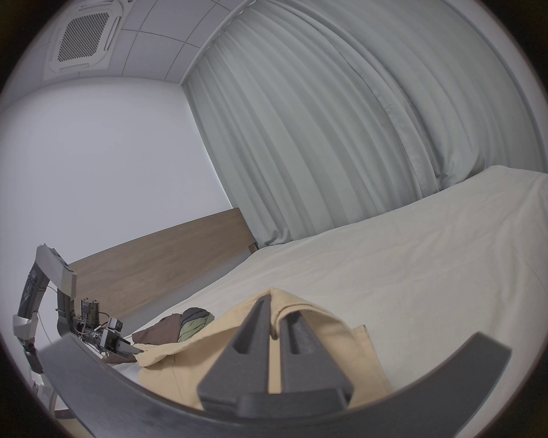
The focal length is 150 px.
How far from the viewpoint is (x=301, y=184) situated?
3.442ft

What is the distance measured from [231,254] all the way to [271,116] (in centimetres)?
117.1

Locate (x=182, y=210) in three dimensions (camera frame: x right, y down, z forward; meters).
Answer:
(-0.750, -0.071, 1.113)

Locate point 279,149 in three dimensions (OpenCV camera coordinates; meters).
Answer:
(0.048, -0.519, 1.039)

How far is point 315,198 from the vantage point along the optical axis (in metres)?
1.043

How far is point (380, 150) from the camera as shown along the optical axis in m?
0.720

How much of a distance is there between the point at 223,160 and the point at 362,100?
125.4 centimetres

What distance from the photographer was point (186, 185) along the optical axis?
1198 millimetres

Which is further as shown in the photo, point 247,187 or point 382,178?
point 247,187

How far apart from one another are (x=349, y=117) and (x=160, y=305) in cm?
166.5

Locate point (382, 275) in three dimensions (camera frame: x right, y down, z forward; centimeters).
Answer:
(28.6, 14.7, 31.8)

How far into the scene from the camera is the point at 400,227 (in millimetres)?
497

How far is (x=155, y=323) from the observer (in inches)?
20.15

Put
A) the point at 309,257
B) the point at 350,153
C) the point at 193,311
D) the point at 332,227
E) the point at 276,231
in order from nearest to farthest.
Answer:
the point at 193,311 < the point at 309,257 < the point at 350,153 < the point at 332,227 < the point at 276,231

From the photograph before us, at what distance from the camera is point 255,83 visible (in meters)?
0.990

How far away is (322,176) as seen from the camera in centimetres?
96.4

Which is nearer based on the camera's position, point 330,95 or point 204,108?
point 330,95

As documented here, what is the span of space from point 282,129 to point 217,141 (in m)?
0.708

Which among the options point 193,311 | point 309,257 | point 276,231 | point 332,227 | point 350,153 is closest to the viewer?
point 193,311

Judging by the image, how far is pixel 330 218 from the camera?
1037mm

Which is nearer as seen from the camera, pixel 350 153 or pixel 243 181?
pixel 350 153

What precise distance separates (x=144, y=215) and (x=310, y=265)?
1.162 metres

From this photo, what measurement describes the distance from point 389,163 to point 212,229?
1.363 meters
